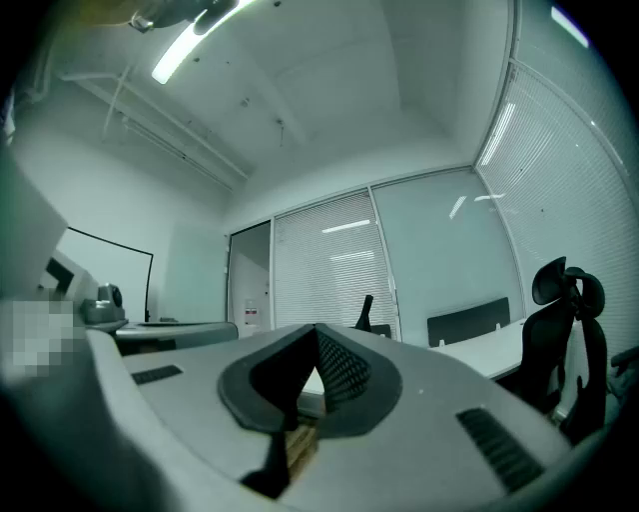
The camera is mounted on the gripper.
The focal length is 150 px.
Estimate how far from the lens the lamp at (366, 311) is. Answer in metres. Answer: About 0.84 m.
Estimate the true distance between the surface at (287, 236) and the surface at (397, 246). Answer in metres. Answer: About 1.22 m.
